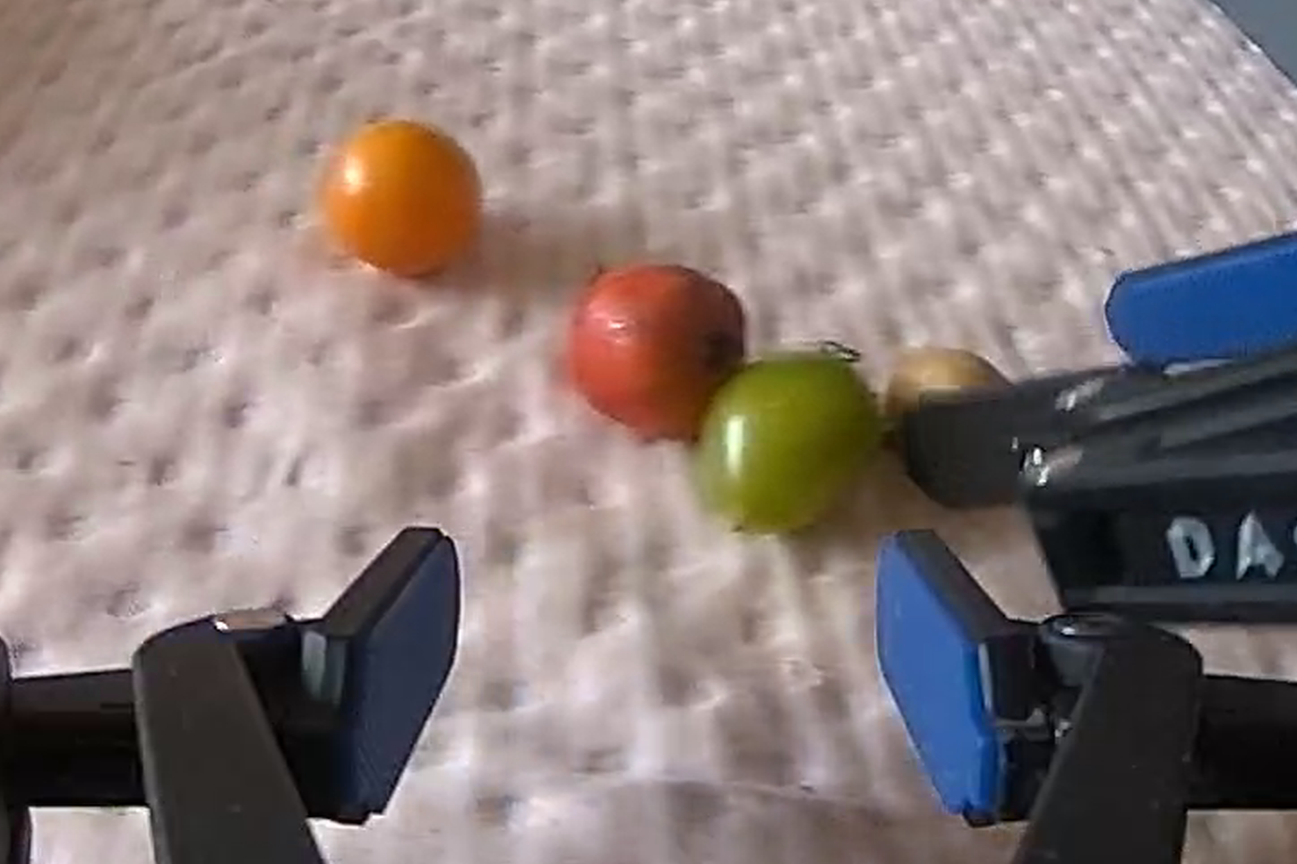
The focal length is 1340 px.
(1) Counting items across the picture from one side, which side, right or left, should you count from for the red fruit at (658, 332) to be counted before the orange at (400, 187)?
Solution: right
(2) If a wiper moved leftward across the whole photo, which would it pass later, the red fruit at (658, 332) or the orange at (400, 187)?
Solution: the orange
